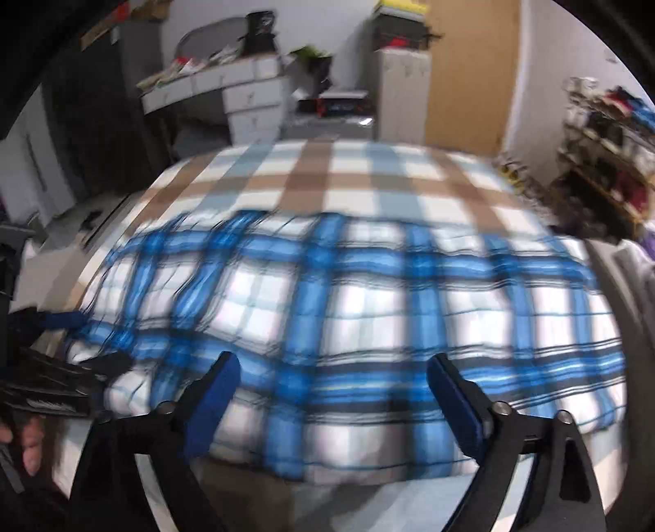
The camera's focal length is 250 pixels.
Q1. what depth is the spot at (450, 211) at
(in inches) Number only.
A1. 11.2

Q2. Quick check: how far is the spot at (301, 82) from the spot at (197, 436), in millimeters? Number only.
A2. 1821

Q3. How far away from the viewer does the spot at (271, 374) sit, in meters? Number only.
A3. 0.142

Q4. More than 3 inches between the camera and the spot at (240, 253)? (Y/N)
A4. Y

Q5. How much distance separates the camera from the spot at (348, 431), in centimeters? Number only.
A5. 12.1

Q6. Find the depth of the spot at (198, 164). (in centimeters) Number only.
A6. 45.4

